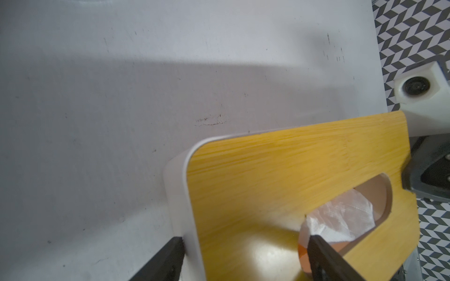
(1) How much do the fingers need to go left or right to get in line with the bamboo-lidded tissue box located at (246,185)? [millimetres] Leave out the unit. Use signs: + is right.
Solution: 3
